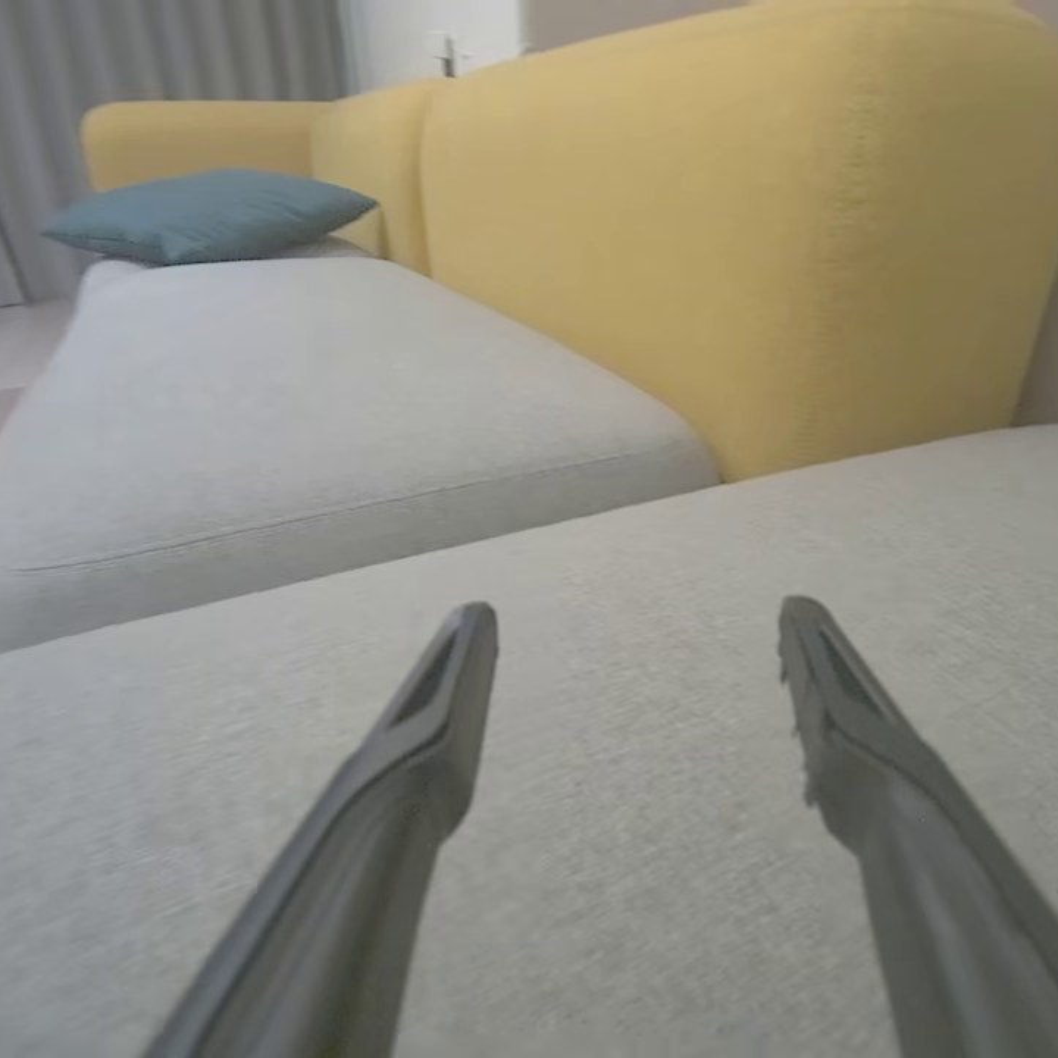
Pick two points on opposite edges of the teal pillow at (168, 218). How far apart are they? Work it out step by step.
Actual size ≈ 64.5 cm
Opposite edges: (47, 228), (375, 203)
Size in pixels = √((375 − 47)² + (228 − 203)²) = 329 px
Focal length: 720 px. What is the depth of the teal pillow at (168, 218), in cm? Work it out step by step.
Depth = focal length × actual size / size in pixels = 720 × 64.5 / 329 = 141.2 cm
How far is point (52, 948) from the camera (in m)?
0.166
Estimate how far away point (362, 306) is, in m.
0.913
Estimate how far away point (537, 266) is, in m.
0.968
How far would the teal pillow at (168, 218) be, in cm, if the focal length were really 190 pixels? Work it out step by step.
Depth = focal length × actual size / size in pixels = 190 × 64.5 / 329 = 37.2 cm
